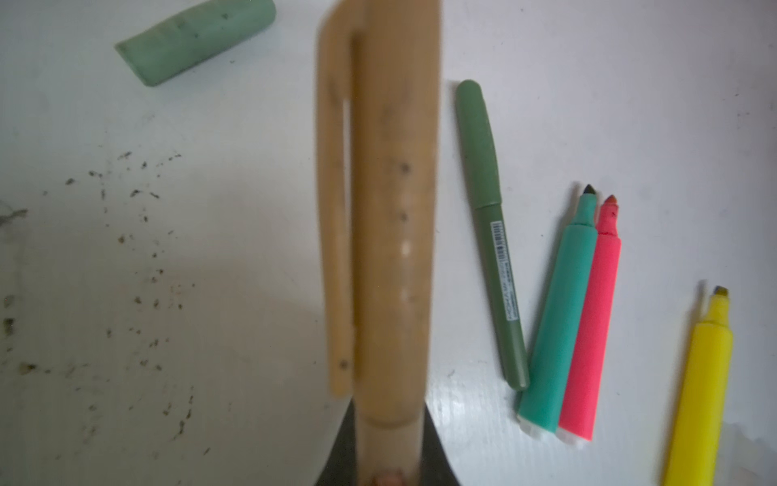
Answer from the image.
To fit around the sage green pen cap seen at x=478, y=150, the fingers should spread 1.5 cm.
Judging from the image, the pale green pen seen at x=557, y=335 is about 11.8 cm long.
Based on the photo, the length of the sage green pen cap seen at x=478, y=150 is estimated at 5.9 cm.
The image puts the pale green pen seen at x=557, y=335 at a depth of 12.9 cm.
